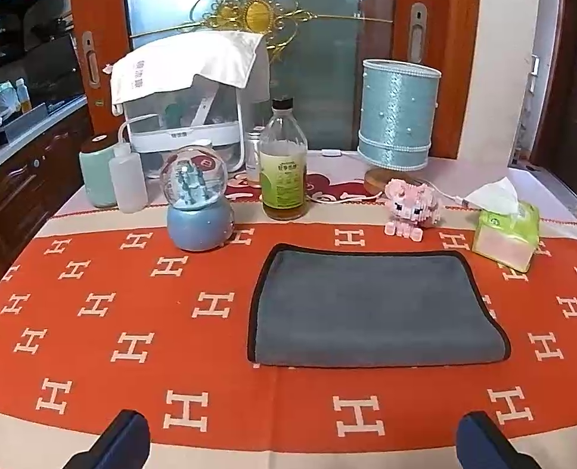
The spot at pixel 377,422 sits 31 centimeters from the camera.
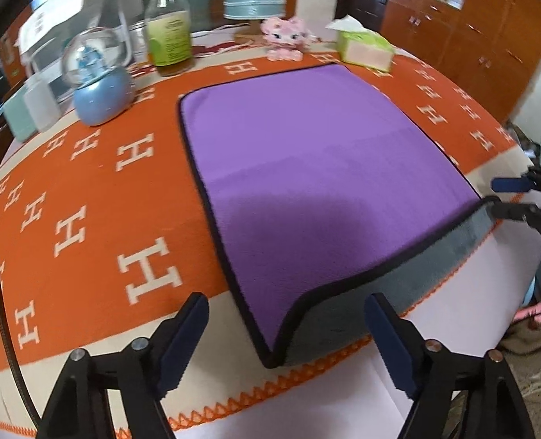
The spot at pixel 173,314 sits 15 centimeters from the camera.
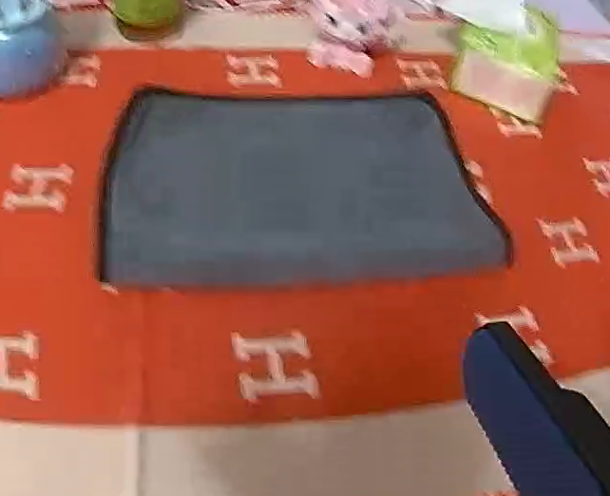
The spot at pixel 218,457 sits 33 centimeters from the camera.
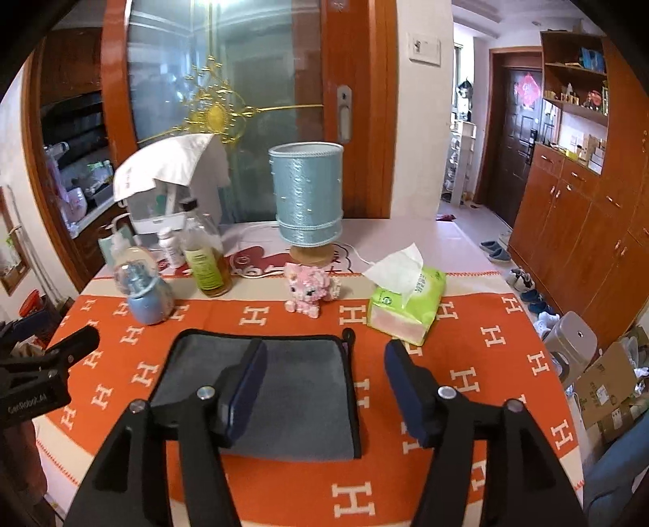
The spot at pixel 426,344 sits 37 centimeters from the camera.
